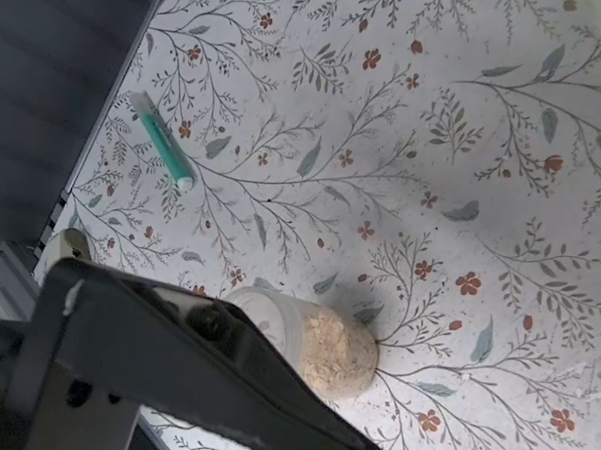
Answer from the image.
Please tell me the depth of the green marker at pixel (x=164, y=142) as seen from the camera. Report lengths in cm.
It's 56.7 cm away.
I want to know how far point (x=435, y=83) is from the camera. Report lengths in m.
The camera is 0.420 m from point (x=435, y=83).
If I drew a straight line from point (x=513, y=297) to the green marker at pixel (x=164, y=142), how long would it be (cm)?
approx 37.7 cm
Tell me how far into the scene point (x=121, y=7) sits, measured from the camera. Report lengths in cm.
Close to 66.5 cm.
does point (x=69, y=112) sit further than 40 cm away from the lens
yes
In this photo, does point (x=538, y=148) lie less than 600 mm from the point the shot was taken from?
yes
